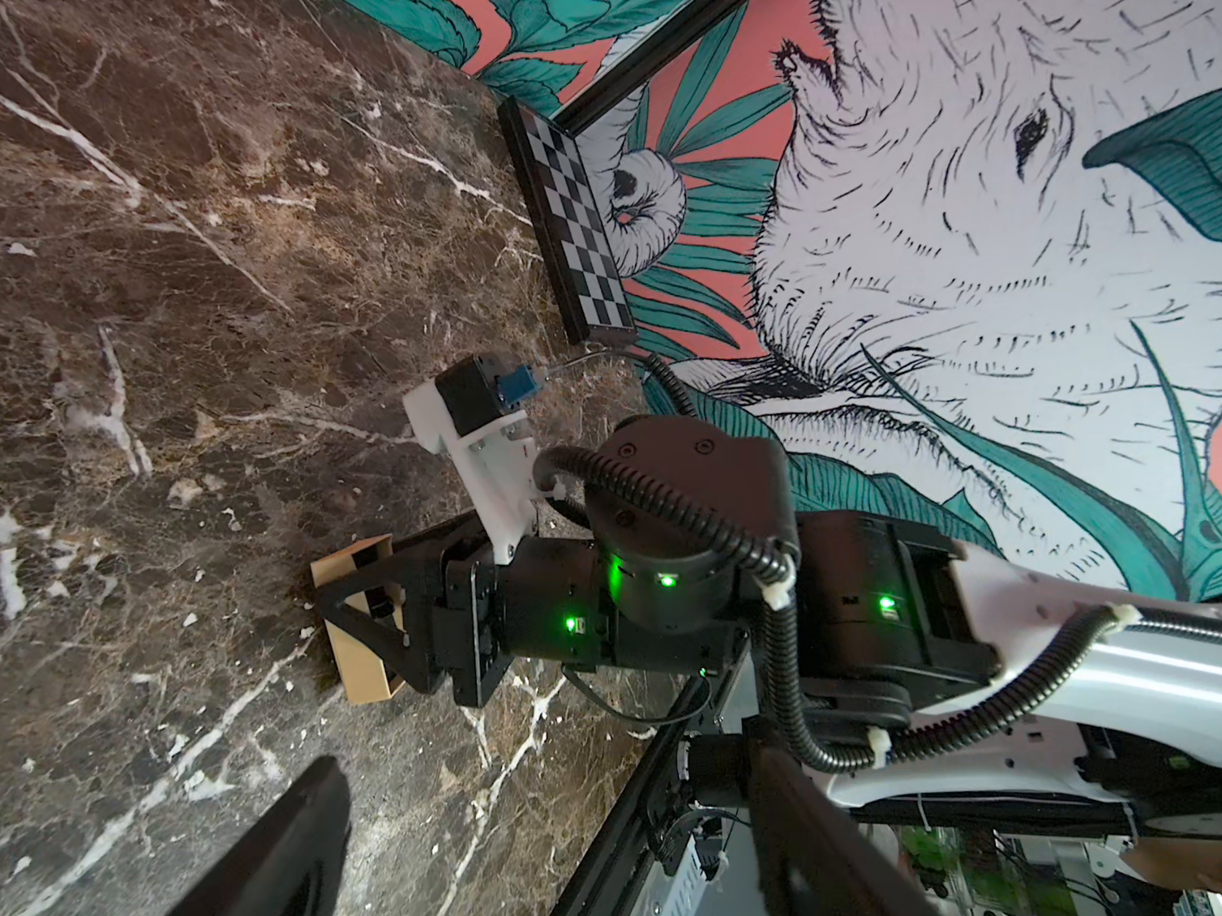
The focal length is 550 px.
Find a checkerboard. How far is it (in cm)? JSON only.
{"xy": [563, 207], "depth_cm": 65.3}
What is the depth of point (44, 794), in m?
0.208
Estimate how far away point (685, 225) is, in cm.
76.5
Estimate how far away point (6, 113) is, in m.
0.258
